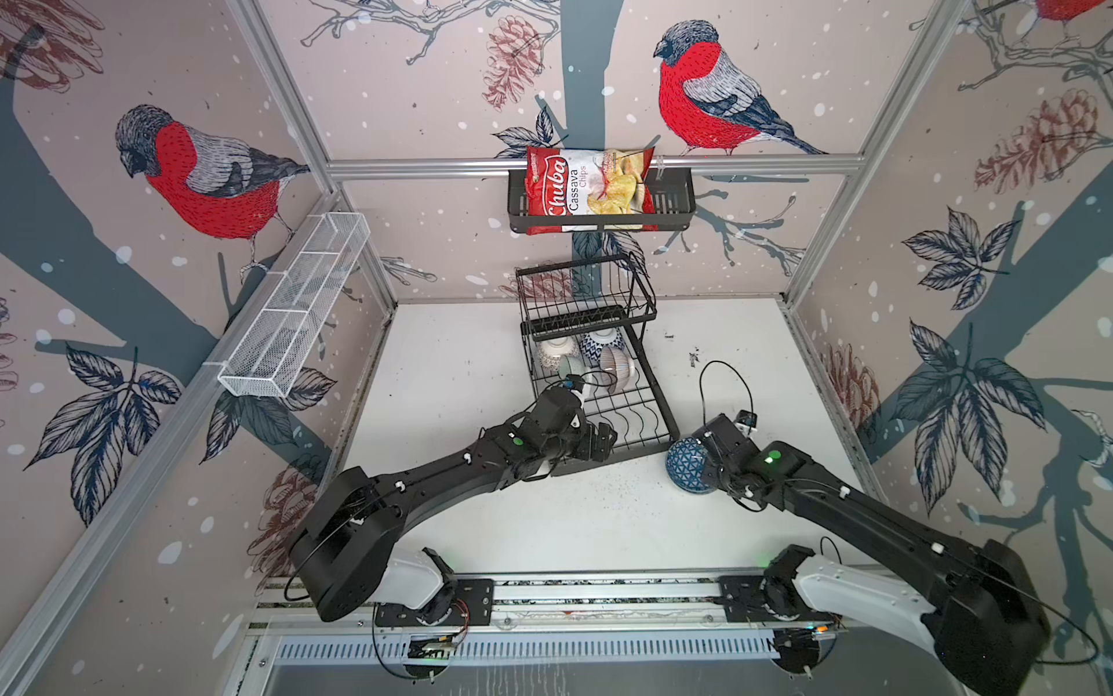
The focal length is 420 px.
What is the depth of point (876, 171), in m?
0.94
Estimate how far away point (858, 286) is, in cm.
98.4
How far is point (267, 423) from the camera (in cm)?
79.1
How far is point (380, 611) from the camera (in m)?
0.74
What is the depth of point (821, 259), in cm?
113.7
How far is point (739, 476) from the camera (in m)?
0.62
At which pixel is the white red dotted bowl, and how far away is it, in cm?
(562, 355), 103.2 cm
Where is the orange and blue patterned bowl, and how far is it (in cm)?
(593, 344), 104.6 cm
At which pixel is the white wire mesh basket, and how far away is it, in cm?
(265, 358), 71.3 cm
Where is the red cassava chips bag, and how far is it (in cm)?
(559, 182), 89.0 cm
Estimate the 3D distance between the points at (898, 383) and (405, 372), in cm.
112.0
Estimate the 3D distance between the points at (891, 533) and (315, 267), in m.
1.03
